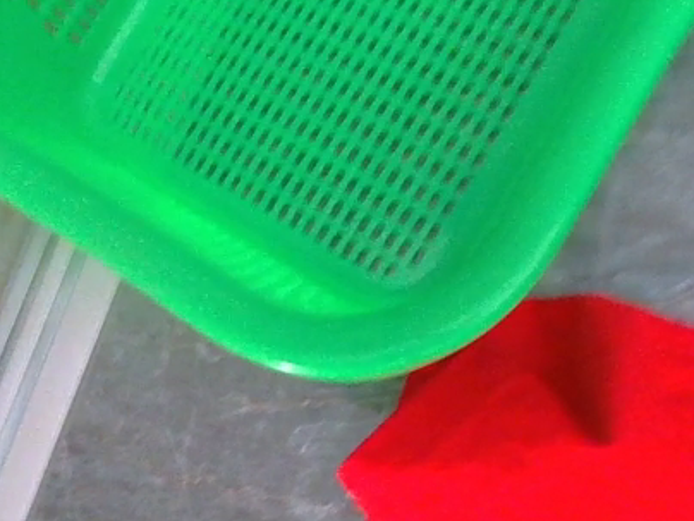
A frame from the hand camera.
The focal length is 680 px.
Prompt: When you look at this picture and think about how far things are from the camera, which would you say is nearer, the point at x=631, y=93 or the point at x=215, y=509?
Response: the point at x=631, y=93

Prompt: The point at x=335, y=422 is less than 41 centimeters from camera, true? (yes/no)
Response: yes

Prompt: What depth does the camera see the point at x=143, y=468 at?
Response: roughly 27.7 centimeters

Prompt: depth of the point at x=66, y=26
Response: roughly 30.2 centimeters

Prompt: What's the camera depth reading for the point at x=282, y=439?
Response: roughly 26.9 centimeters

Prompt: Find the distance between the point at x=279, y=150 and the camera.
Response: roughly 29.4 centimeters

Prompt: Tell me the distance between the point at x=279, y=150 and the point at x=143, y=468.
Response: roughly 14.6 centimeters

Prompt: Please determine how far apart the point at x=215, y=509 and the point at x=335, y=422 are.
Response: roughly 6.1 centimeters

